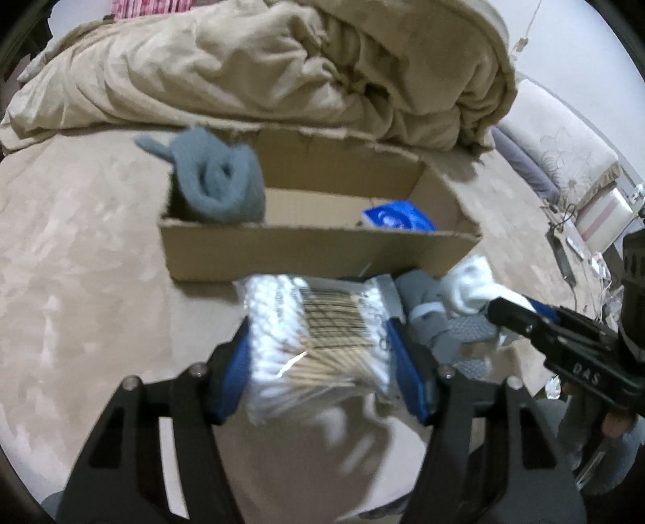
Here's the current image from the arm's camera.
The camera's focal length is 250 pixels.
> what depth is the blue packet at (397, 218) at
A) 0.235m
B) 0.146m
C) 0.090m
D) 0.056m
A)
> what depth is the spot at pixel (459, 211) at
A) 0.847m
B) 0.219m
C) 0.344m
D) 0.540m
B)
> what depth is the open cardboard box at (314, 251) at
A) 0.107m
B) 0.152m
B)
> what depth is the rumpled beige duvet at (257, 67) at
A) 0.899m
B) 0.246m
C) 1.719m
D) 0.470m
B)
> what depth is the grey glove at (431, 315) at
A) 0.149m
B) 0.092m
A)
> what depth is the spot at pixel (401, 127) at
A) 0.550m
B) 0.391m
B)
